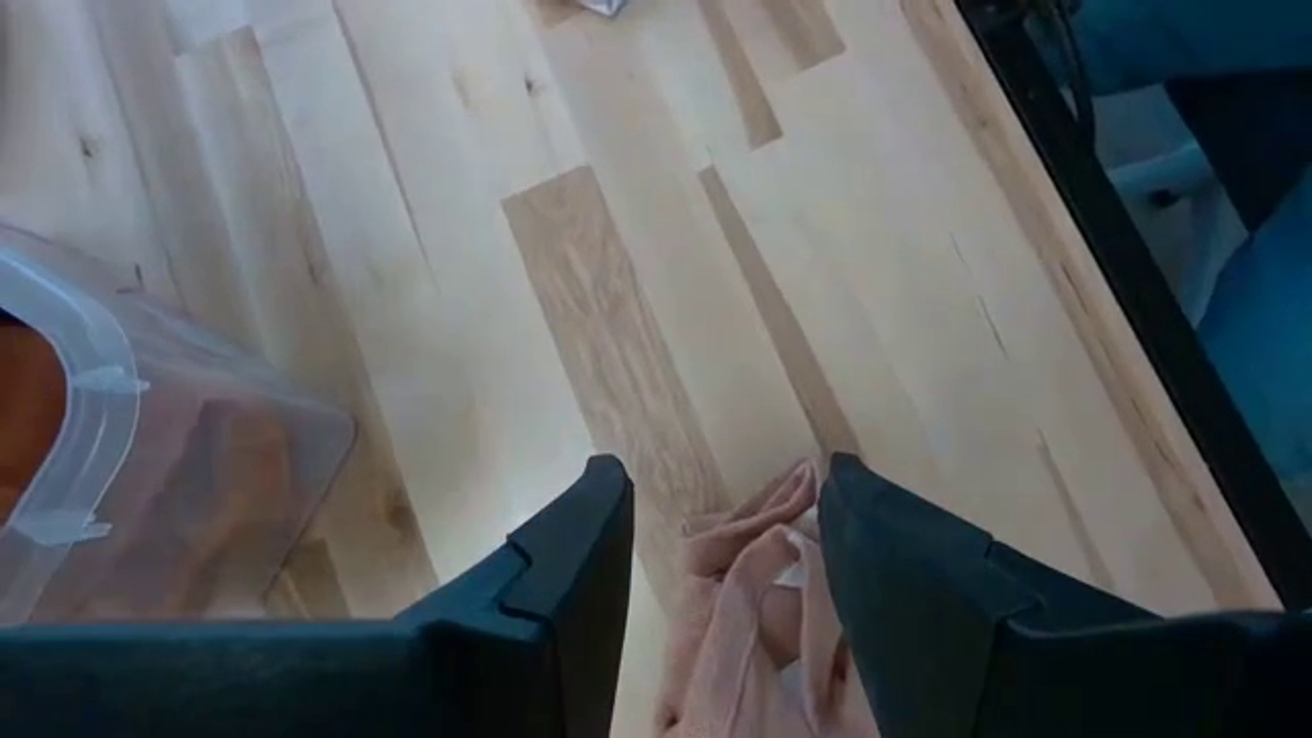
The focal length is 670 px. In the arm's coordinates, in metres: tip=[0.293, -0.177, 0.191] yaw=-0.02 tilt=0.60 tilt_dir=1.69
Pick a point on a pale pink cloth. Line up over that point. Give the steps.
Pale pink cloth: at (759, 542)
Going straight down, the gripper lands at: (728, 521)
Error right in the image ≈ 0.011 m
Error up in the image ≈ -0.009 m
Image right, in the arm's axes = (cos(yaw), sin(yaw)) = (cos(-0.02), sin(-0.02)) = (1.000, -0.020)
Image up, in the arm's axes = (-sin(yaw), cos(yaw)) = (0.020, 1.000)
Move = error right × image right + error up × image up = 0.011 × (1.000, -0.020) + (-0.009) × (0.020, 1.000) = (0.011, -0.009) m
Target = tip + move = (0.293, -0.177) + (0.011, -0.009) = (0.304, -0.186) m
Length of the move = √(0.011² + (-0.009)²) = 0.014 m
Lined up before the move (within 0.02 m)? 0.014 < 0.02, so yes
